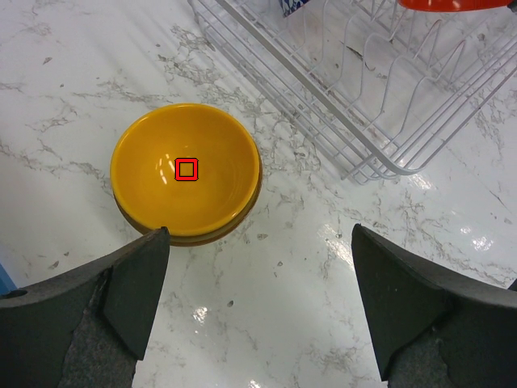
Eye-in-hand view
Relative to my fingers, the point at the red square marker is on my left.
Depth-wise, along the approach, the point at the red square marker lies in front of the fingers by 110 mm.
